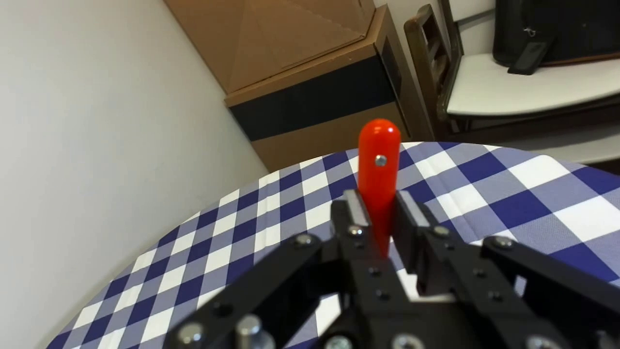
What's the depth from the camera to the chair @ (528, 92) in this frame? around 82 cm
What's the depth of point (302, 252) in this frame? around 11 cm
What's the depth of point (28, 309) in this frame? around 61 cm
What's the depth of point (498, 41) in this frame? around 102 cm
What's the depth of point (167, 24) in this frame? around 113 cm
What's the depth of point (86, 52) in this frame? around 84 cm
